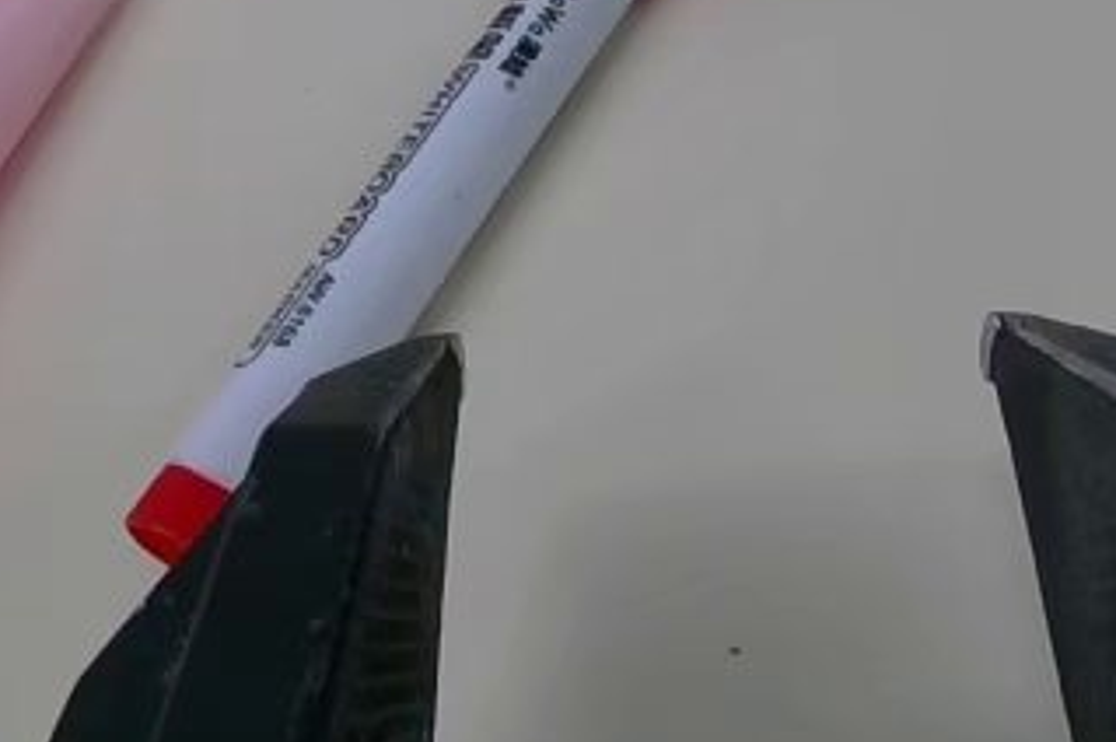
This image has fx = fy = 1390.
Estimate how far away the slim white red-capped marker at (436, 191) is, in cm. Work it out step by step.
Physical size ≈ 1.5 cm
Edges: (388, 155), (481, 224)
Size in the image = √((481 − 388)² + (224 − 155)²) = 116 px
Depth = focal length × physical size ÷ size in the image = 1390 × 1.5 ÷ 116 = 18.0 cm
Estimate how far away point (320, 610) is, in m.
0.066
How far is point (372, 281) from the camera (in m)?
0.163
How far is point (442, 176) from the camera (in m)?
0.173
